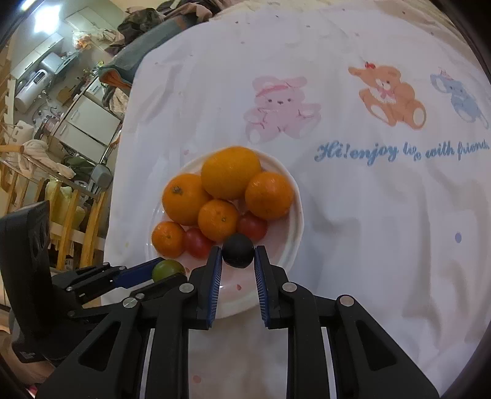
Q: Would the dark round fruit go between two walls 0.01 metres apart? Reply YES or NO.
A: NO.
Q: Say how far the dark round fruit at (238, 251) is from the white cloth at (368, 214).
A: ~0.12 metres.
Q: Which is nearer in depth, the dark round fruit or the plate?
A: The dark round fruit.
